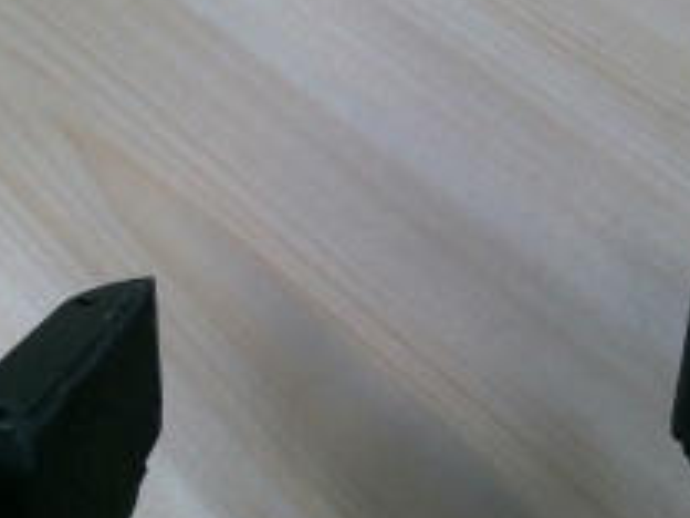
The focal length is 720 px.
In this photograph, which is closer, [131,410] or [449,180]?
[131,410]

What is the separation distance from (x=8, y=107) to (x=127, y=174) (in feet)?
0.111

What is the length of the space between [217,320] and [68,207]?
0.042 metres

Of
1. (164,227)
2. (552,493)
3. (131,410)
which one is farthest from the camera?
(164,227)

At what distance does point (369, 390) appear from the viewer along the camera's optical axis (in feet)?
0.446

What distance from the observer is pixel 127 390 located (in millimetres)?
83

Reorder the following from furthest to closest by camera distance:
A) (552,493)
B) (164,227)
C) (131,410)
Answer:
(164,227) → (552,493) → (131,410)

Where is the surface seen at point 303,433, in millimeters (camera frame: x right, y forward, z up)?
(-8, 135, -33)

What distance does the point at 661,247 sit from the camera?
0.454 feet

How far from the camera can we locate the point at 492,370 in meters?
0.135

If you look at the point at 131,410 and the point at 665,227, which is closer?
the point at 131,410

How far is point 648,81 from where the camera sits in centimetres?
14.8

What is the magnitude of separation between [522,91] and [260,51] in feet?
0.187

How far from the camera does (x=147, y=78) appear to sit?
159 mm

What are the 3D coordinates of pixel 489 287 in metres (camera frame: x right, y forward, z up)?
(0.028, 0.139, -0.005)

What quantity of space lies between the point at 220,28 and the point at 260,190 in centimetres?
4.0

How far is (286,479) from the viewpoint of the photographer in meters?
0.133

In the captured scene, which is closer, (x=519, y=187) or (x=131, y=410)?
(x=131, y=410)

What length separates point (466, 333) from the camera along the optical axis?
0.450 ft

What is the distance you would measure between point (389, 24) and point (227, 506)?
0.104m

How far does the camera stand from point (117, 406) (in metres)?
0.081

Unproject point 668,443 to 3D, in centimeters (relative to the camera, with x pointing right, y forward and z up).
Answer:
(5.8, 12.9, -3.3)
